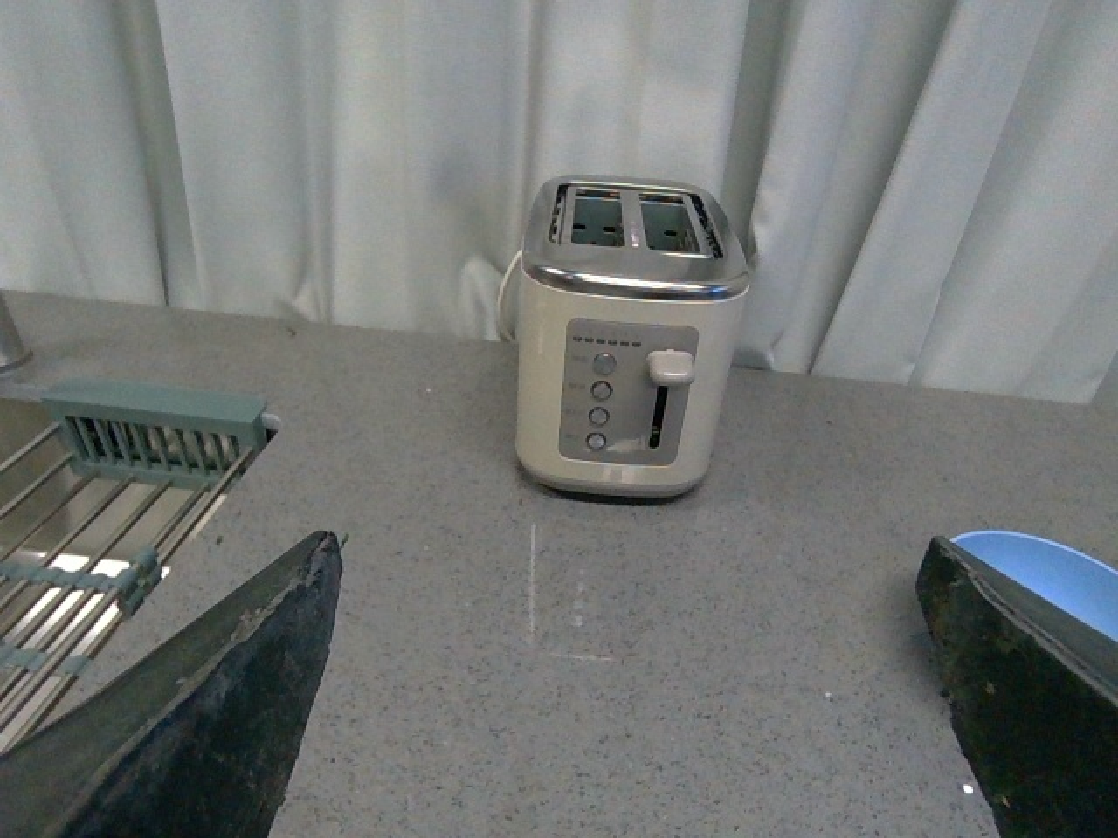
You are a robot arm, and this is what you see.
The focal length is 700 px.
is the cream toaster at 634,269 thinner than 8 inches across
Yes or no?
yes
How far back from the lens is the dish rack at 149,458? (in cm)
63.3 centimetres
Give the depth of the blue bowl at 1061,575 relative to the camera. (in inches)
17.0 inches
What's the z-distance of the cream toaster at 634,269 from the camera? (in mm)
439 millimetres
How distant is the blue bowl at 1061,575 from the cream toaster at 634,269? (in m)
0.328 metres
